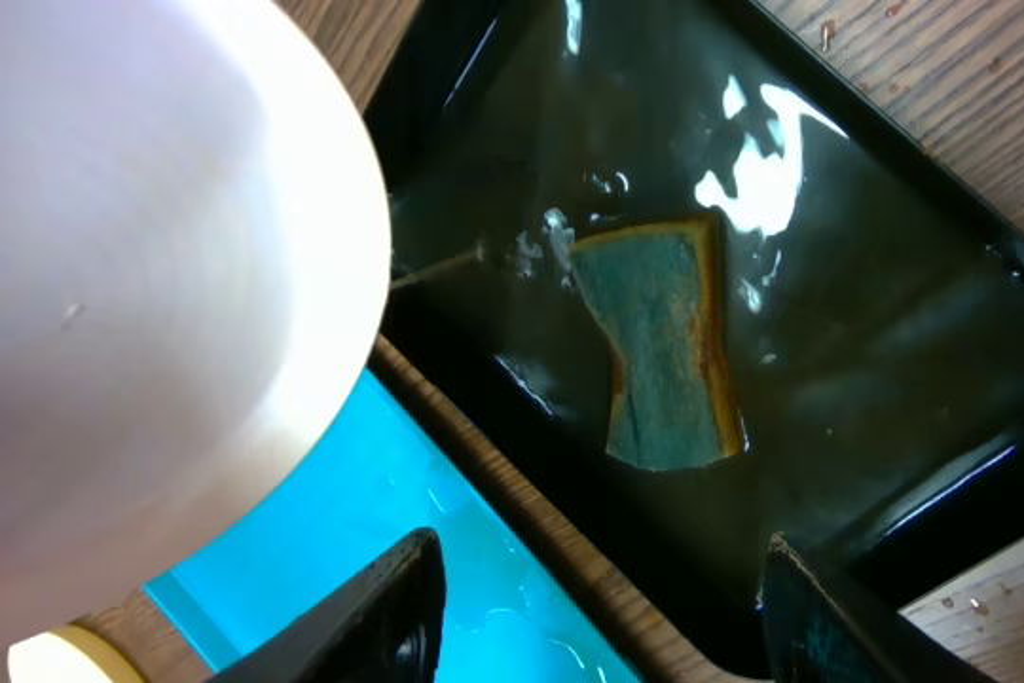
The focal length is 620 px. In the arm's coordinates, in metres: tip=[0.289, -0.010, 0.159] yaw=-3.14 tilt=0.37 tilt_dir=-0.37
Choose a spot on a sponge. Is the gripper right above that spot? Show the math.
Sponge: at (662, 342)
Where the gripper would land: (744, 314)
Error right in the image ≈ -0.027 m
Error up in the image ≈ -0.009 m
Image right, in the arm's axes = (cos(yaw), sin(yaw)) = (cos(-3.14), sin(-3.14)) = (-1.000, -0.002)
Image up, in the arm's axes = (-sin(yaw), cos(yaw)) = (0.002, -1.000)
Move = error right × image right + error up × image up = -0.027 × (-1.000, -0.002) + (-0.009) × (0.002, -1.000) = (0.027, 0.009) m
Goal = tip + move = (0.289, -0.010) + (0.027, 0.009) = (0.316, -0.001) m
Length of the move = √(0.027² + 0.009²) = 0.028 m
Lined up (within 0.02 m)? 0.028 ≥ 0.02, so no
